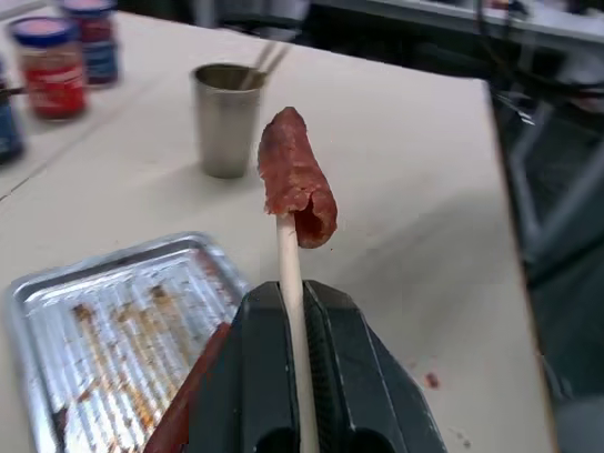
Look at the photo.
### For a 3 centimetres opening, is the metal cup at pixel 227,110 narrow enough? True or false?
False

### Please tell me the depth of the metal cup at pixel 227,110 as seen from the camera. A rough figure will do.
36 centimetres

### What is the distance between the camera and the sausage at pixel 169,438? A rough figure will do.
20 centimetres

